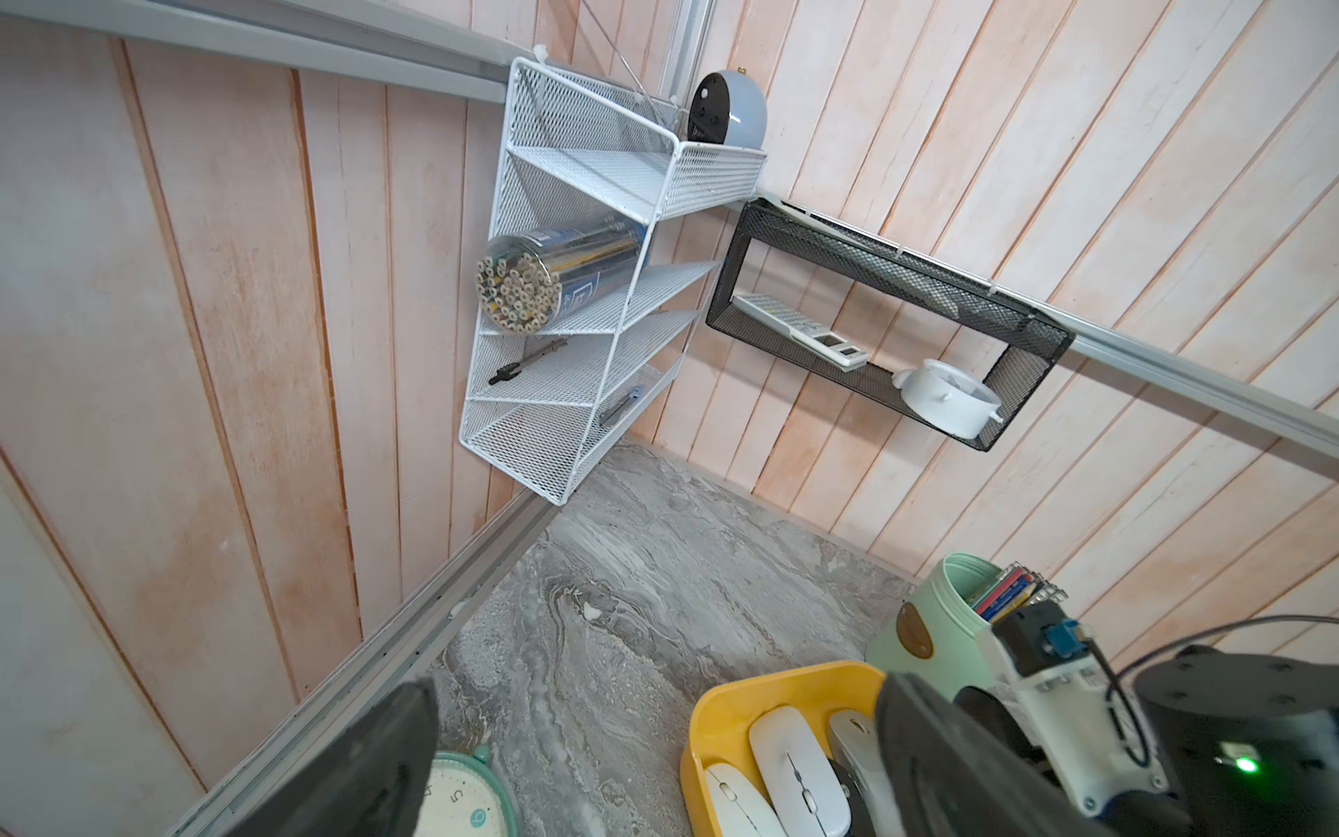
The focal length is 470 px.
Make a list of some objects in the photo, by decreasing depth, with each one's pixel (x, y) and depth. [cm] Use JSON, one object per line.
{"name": "white remote control", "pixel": [789, 322], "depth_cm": 56.4}
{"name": "white mesh shelf", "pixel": [541, 447], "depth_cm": 47.7}
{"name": "white mesh shelf", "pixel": [657, 285], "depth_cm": 46.0}
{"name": "gray round speaker", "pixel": [727, 107], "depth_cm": 45.8}
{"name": "yellow plastic bin", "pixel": [720, 722], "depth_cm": 43.5}
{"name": "white computer mouse", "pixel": [853, 741], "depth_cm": 43.3}
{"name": "white computer mouse", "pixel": [807, 798], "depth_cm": 37.1}
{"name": "round green clock", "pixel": [463, 796], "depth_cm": 33.1}

